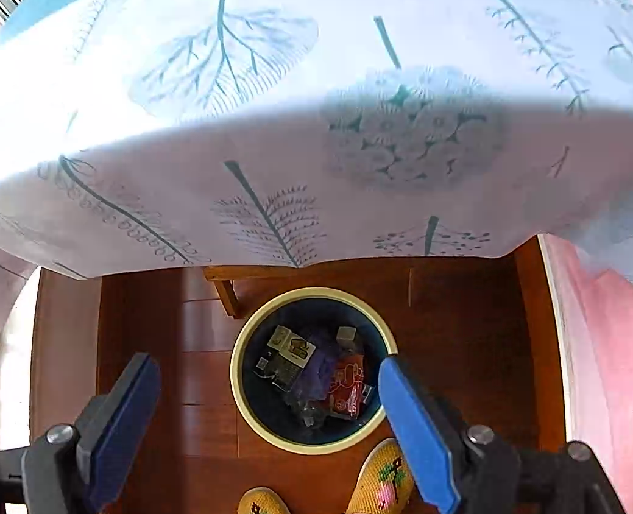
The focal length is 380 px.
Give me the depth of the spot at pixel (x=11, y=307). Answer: 32.0 centimeters.
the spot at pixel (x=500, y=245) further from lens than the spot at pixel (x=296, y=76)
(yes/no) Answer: Yes.
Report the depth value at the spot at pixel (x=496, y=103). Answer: 13.2 centimeters.
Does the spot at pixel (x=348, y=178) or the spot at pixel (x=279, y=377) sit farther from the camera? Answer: The spot at pixel (x=279, y=377).
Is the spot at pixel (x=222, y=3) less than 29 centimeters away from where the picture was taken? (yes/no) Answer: Yes.
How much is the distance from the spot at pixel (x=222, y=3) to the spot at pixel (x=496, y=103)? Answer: 15.9 centimeters.
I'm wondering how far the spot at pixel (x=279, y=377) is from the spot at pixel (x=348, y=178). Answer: 47.7 centimeters.
